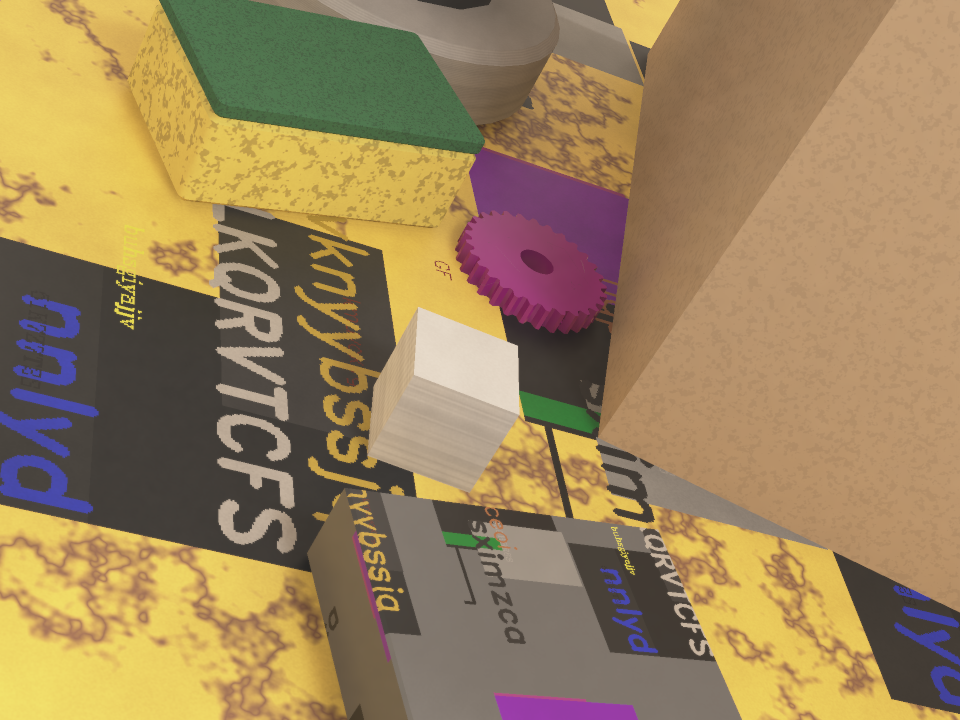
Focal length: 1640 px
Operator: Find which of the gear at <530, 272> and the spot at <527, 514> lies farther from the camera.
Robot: gear at <530, 272>
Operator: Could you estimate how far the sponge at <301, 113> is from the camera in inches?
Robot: 19
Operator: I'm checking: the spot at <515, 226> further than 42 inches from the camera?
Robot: No
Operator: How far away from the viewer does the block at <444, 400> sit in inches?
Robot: 17
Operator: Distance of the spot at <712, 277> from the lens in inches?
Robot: 18
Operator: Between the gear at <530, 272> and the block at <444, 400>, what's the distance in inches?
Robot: 5
